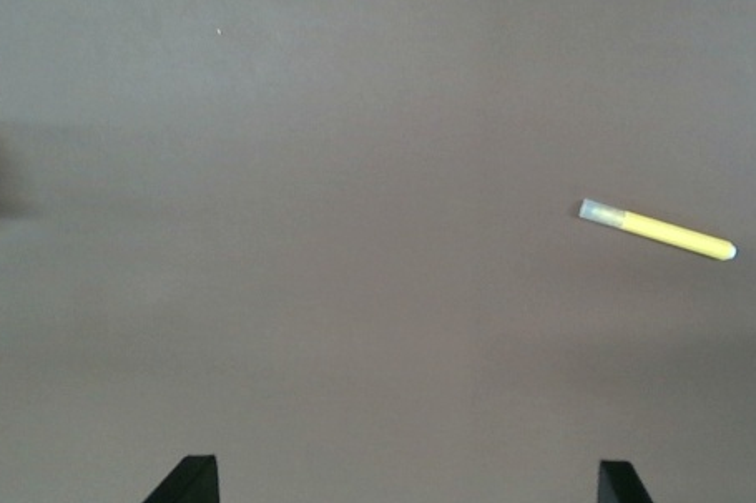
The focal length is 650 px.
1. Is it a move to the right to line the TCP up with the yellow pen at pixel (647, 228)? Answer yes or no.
yes
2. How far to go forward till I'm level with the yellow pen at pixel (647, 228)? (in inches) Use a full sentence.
The fingertips would draw even with the yellow pen at pixel (647, 228) after a forward move of 14.4 inches.
